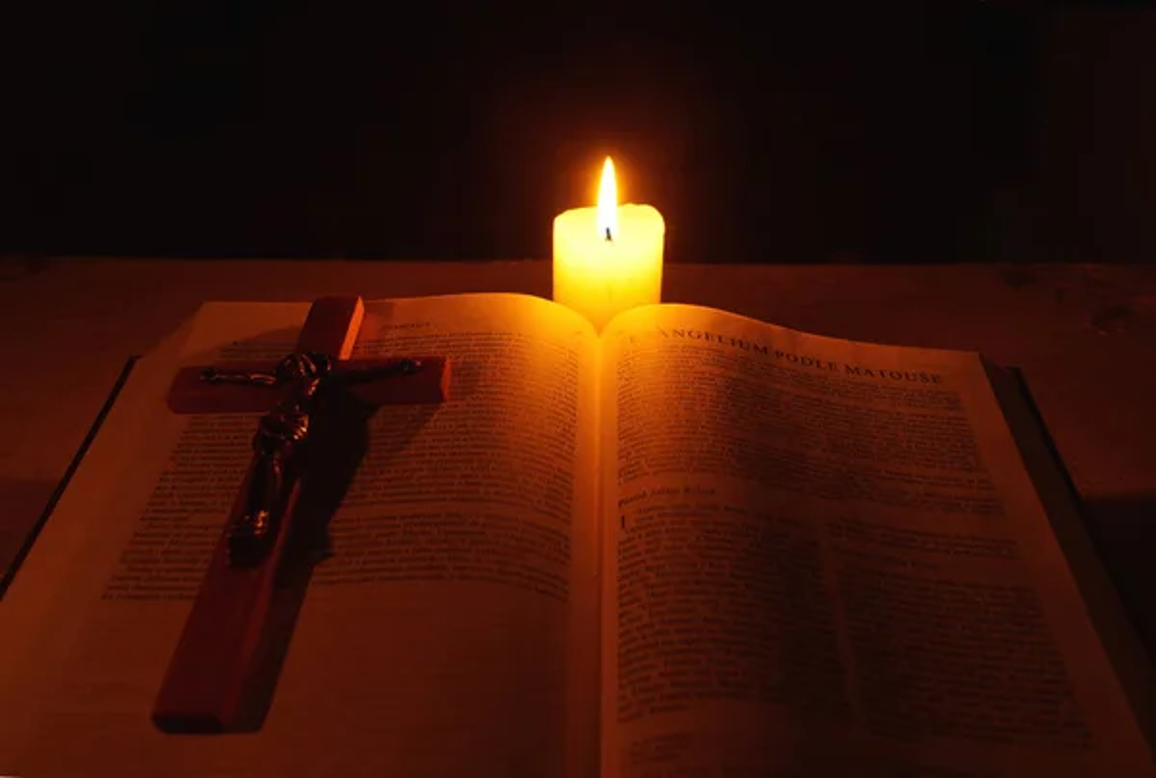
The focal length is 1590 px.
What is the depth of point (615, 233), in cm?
64.6
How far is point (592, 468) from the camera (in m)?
0.579
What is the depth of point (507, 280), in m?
0.756
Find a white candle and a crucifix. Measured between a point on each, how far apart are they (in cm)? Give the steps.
White candle: at (607, 255), depth ≈ 63.6 cm
Crucifix: at (268, 497), depth ≈ 54.5 cm
Gap in the image plane ≈ 14.9 cm
Depth gap = 63.6 - 54.5 = 9.1 cm
Total distance = √(gap in the image plane² + depth gap²) = √(14.9² + 9.1²) = 17.5 cm
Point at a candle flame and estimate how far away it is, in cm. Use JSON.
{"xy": [607, 203], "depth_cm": 64.8}
